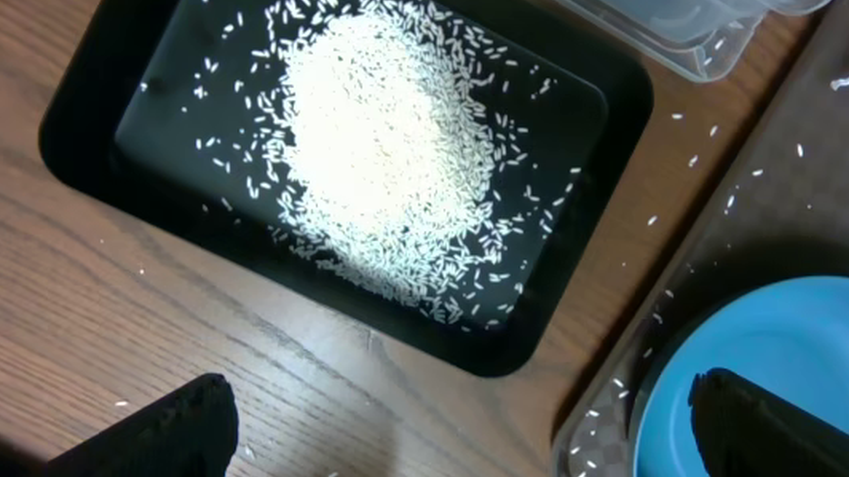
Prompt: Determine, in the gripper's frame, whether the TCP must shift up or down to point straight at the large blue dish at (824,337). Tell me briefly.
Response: It's down in the gripper's frame.

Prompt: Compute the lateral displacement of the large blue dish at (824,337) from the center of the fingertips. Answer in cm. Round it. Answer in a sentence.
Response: The horizontal offset in the image from the tool tip to the large blue dish at (824,337) is 22 cm to the right.

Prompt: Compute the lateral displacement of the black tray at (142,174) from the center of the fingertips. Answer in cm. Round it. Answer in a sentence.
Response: The horizontal offset in the image from the tool tip to the black tray at (142,174) is 18 cm to the left.

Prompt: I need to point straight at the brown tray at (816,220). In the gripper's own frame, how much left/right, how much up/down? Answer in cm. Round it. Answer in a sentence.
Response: The gripper should go 22 cm to the right and 7 cm down.

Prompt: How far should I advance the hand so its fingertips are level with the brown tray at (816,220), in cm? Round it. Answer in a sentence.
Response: To be level with the brown tray at (816,220), the gripper must still advance 22 cm.

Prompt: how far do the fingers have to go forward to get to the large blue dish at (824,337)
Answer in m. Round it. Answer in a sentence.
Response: The gripper's remaining advance to be level with the large blue dish at (824,337) is 0.18 m.

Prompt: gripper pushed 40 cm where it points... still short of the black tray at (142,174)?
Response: no

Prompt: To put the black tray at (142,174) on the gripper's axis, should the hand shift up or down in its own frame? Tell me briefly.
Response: It's down in the gripper's frame.

